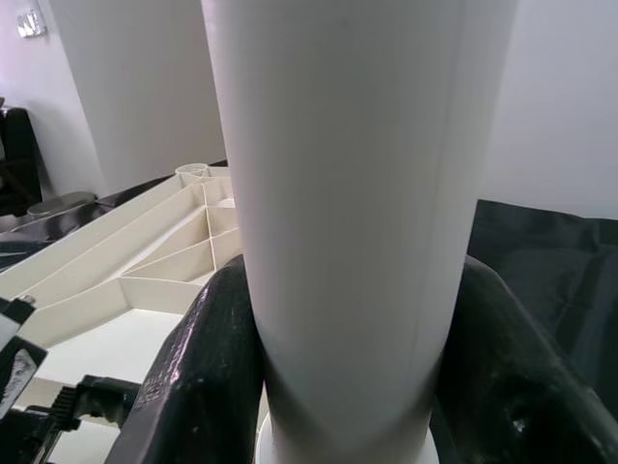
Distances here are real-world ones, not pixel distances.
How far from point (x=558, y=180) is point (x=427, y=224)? approx. 0.490 m
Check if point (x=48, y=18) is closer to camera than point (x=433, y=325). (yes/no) no
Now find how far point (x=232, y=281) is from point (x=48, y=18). approx. 1.119 m
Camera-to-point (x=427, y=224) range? approx. 0.053 m
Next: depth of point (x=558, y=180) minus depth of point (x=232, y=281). approx. 0.387 m
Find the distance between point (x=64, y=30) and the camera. approx. 0.884 m
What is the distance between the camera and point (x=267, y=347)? approx. 0.065 m
